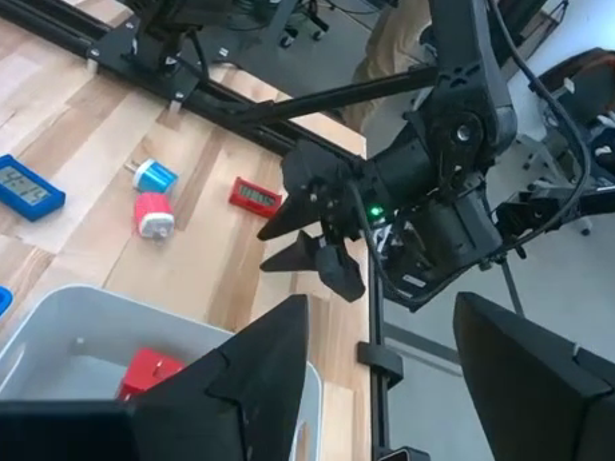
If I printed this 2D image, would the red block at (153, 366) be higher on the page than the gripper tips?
No.
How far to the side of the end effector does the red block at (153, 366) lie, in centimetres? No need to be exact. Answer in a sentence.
Measured left/right from the fingertips, the red block at (153, 366) sits 14 cm to the left.
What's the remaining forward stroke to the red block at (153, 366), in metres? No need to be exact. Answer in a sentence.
The forward offset of the red block at (153, 366) from the gripper's fingertips along the gripper's axis is 0.15 m.
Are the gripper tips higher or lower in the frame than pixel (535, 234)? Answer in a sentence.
The gripper tips are lower in the frame.
